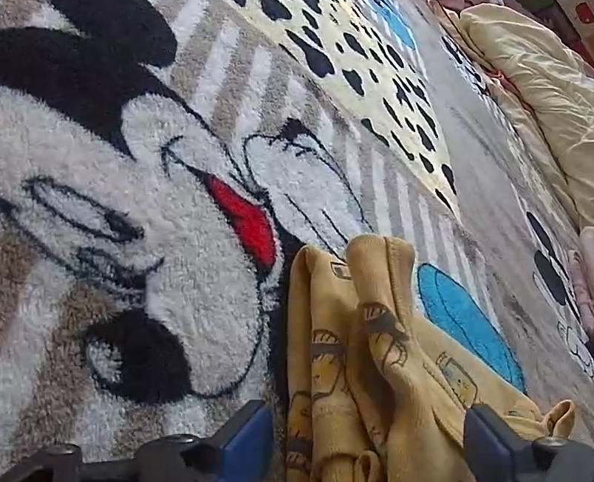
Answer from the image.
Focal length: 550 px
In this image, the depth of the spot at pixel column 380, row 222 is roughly 29.0 cm.
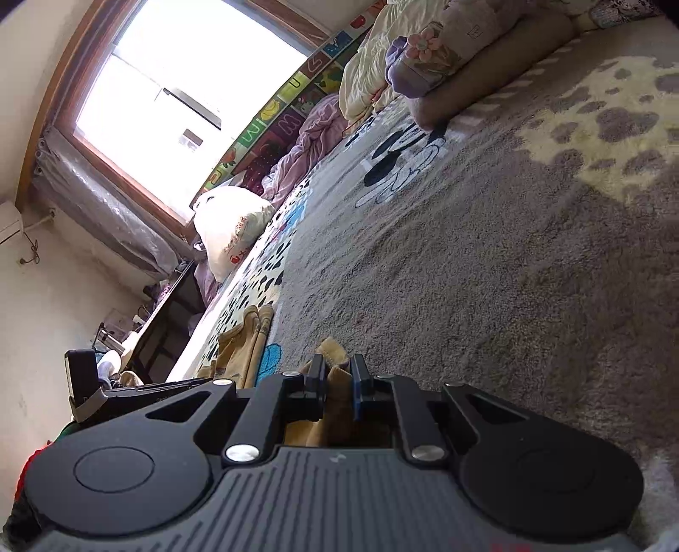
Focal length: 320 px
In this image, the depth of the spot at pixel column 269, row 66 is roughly 147.9 cm.
